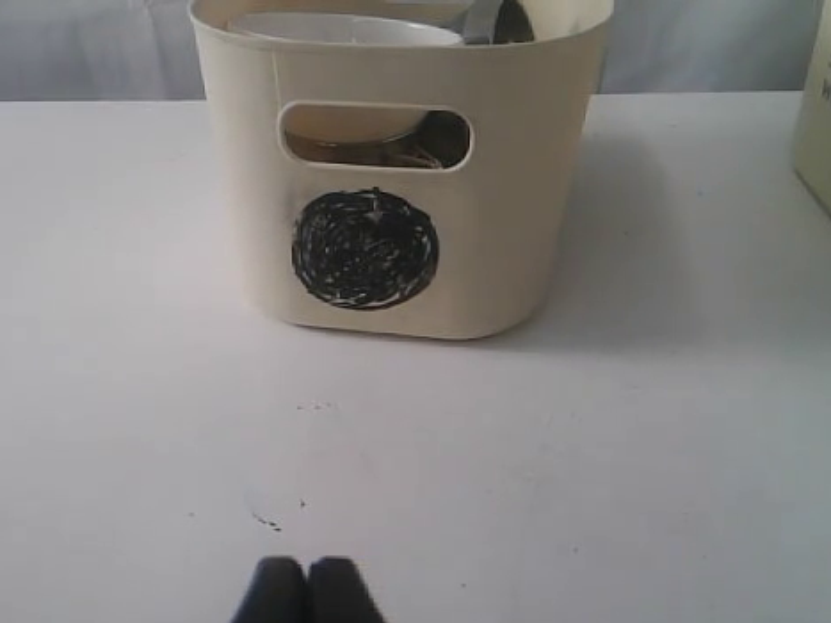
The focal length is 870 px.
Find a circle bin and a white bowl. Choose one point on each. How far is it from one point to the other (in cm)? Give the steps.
Circle bin: pixel (433, 253), depth ~ 38.5 cm
White bowl: pixel (346, 125), depth ~ 37.9 cm
Offset in the image plane ~ 6.7 cm
Depth offset = 38.5 - 37.9 = 0.6 cm
Straight-line distance = sqrt(offset in the image plane**2 + depth offset**2) = sqrt(6.7**2 + 0.6**2) = 6.7 cm
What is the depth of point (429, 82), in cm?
33.2
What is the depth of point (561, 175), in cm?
37.4
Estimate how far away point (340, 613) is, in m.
0.099
